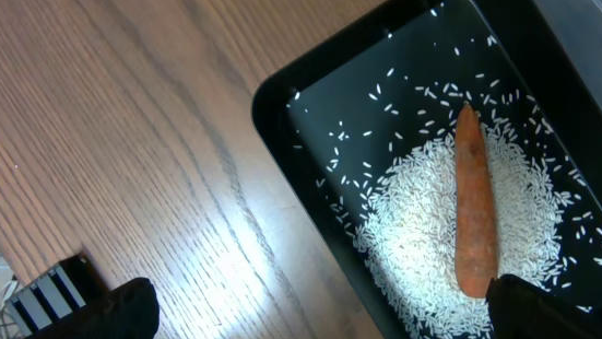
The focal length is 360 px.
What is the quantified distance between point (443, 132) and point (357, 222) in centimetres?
9.0

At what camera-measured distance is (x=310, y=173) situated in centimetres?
26.5

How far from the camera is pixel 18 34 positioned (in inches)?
11.80

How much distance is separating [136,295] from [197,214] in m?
0.20

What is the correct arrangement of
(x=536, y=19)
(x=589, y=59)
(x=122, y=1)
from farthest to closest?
1. (x=122, y=1)
2. (x=589, y=59)
3. (x=536, y=19)

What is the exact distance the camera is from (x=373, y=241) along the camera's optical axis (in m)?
0.26

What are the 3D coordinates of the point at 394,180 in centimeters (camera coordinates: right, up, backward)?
(6.9, -0.8, -25.6)

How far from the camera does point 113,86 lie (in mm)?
288

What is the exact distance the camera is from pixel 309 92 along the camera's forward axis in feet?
0.86

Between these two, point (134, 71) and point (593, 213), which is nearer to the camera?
point (593, 213)

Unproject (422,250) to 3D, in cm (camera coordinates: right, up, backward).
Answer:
(8.7, -5.8, -25.0)

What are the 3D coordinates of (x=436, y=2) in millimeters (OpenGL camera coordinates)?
(95, 117, -244)

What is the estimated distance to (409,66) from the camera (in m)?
0.25

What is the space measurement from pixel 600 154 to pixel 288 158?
8.24 inches

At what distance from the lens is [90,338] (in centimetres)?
7.4

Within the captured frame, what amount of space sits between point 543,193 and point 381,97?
5.26 inches

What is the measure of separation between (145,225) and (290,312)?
134 millimetres

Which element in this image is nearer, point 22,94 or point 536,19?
point 536,19

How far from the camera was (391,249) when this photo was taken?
0.26m

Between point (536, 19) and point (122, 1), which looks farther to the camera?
point (122, 1)

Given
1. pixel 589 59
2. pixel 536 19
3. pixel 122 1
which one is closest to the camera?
pixel 536 19

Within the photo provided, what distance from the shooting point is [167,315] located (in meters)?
0.29

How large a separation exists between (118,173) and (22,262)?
0.12m
